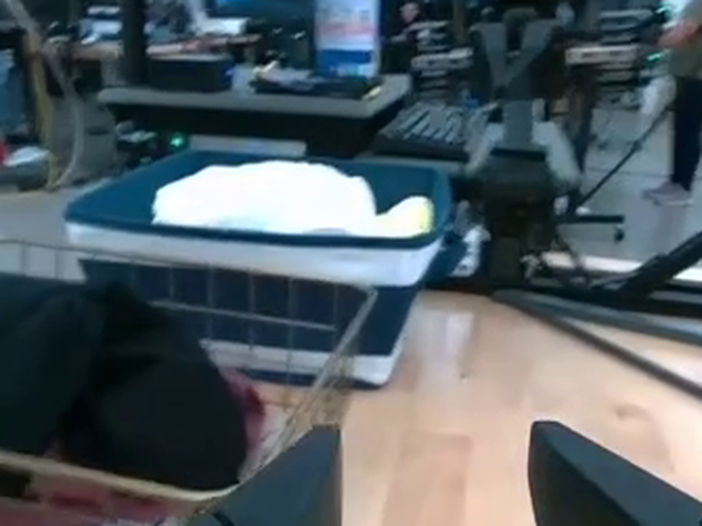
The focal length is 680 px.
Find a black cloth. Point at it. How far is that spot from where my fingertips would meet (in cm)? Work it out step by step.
Where the fingertips would meet: pixel (430, 446), depth ≈ 11.0 cm
Black cloth: pixel (53, 365), depth ≈ 30.8 cm
Forward = object depth - fingertip depth = 30.8 - 11.0 = 19.8 cm
Right of the fingertips ≈ -15.3 cm
Down from the fingertips ≈ -0.2 cm
Total distance = √(forward² + right² + down²) = √(19.8² + (-15.3)² + (-0.2)²) = 25.0 cm
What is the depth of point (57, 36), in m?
4.193
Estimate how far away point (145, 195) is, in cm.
63.7
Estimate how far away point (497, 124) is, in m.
0.730
